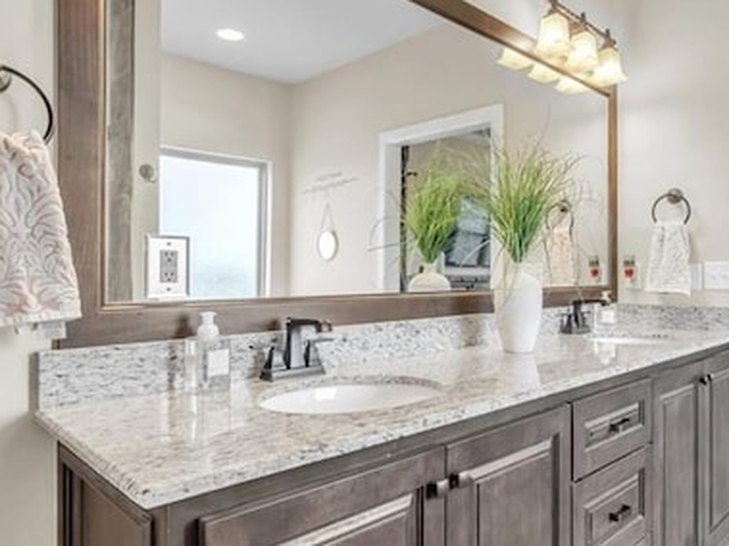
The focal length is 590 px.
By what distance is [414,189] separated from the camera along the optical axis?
1898 mm

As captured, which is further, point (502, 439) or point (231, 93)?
point (231, 93)

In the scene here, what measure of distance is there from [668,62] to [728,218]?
2.55 ft

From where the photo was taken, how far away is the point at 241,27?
1.55 m

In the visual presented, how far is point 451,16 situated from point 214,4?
2.91 feet

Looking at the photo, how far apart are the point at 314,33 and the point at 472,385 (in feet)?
3.56

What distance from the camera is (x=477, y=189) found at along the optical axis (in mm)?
2050

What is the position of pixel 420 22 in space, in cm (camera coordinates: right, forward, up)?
(19, 195, 83)

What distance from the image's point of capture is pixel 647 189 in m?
2.63

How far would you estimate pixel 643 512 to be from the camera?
1.65m

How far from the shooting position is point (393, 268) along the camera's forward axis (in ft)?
6.09

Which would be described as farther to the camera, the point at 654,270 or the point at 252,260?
the point at 654,270

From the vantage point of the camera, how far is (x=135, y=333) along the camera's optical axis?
4.23 feet

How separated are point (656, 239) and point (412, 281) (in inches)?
51.5

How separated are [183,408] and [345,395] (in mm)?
452

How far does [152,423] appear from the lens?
1065 millimetres

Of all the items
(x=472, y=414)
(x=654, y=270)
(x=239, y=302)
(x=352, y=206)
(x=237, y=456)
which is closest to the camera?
(x=237, y=456)

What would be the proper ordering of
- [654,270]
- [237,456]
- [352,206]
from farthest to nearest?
[654,270] → [352,206] → [237,456]

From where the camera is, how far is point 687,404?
1.87 m

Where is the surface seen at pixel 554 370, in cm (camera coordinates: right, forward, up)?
(51, 150, -26)

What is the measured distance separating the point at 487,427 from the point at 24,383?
89cm

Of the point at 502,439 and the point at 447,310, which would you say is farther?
the point at 447,310

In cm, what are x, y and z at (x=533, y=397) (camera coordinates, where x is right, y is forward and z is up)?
(38, 126, -27)
